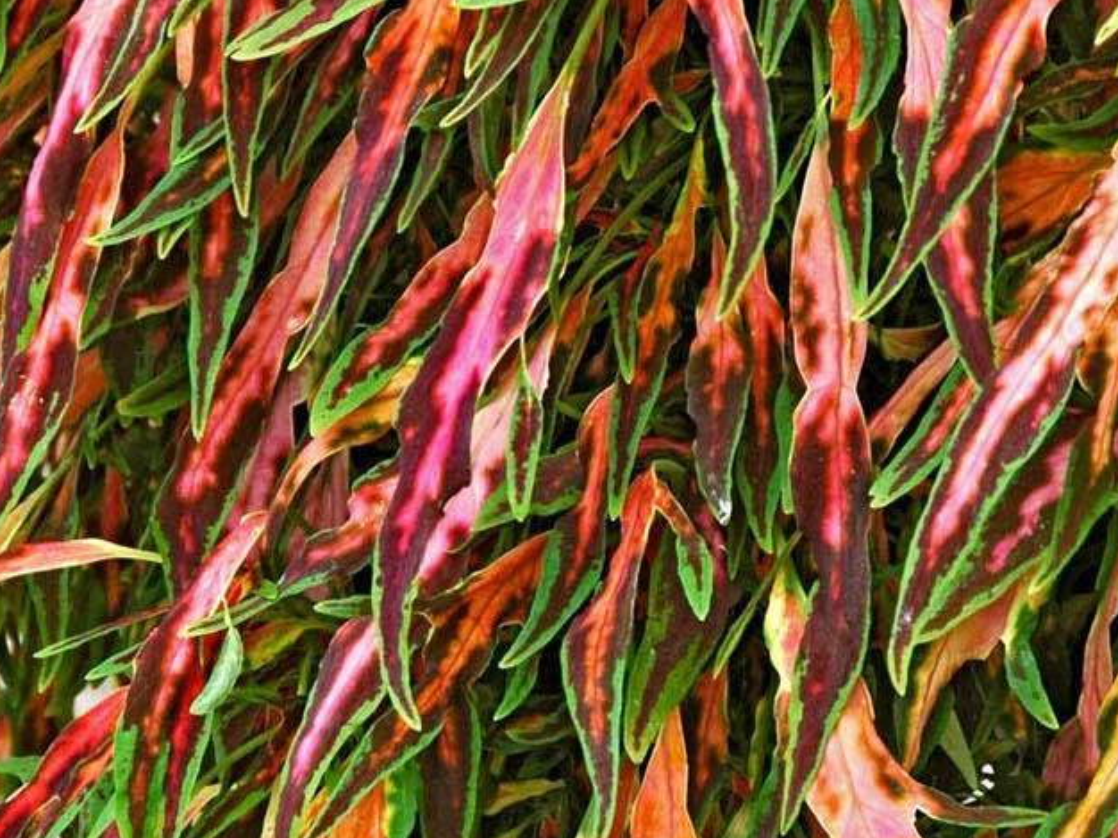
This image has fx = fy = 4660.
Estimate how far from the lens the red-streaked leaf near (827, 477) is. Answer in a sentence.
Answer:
I'd say 810 millimetres.
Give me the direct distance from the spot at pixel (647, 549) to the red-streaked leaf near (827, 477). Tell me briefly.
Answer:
Just about 52 millimetres.
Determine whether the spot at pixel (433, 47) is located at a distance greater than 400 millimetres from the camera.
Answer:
yes
